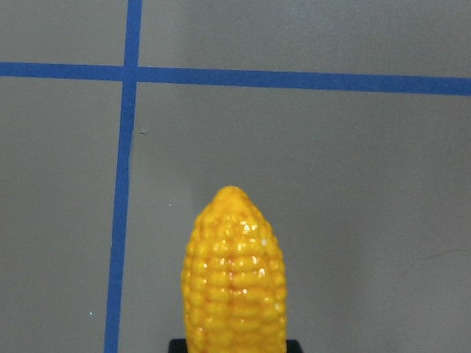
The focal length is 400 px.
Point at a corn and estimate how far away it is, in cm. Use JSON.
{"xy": [232, 276], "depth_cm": 14.0}
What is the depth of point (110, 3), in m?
0.27
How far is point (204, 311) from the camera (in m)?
0.14
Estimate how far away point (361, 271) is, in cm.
24.3
